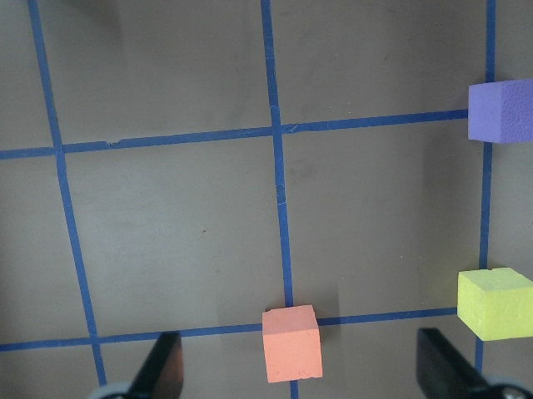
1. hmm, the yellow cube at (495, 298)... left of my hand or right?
right
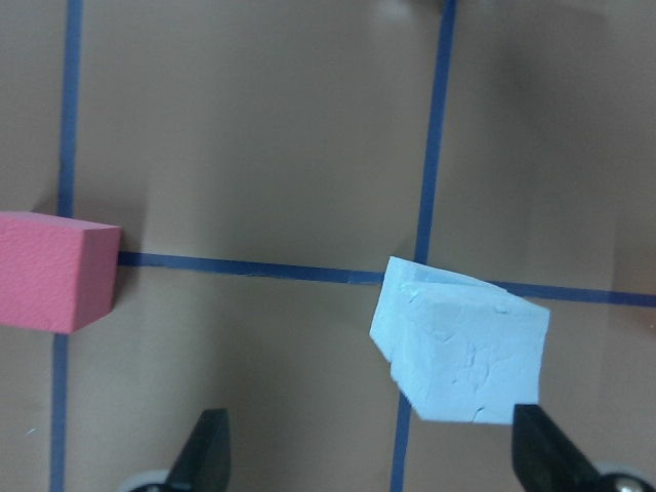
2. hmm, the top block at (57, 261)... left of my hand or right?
left
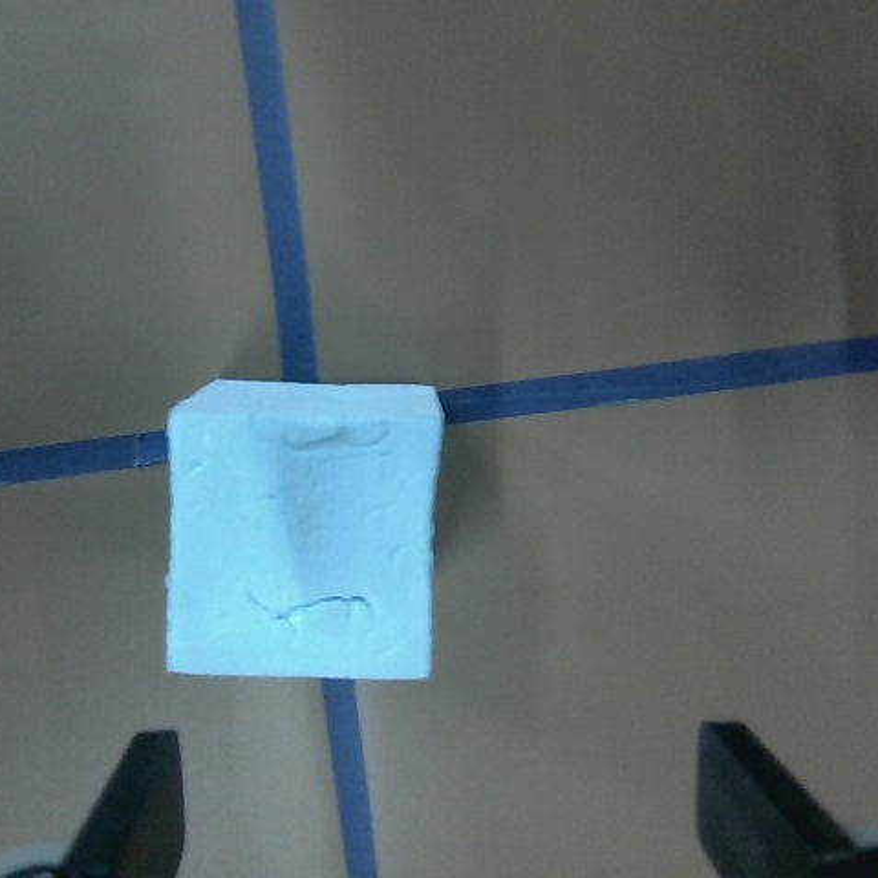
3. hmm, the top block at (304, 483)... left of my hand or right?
left
